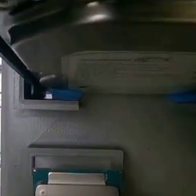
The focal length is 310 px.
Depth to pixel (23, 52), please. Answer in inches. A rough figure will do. 3 in
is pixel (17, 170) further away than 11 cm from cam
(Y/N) Y
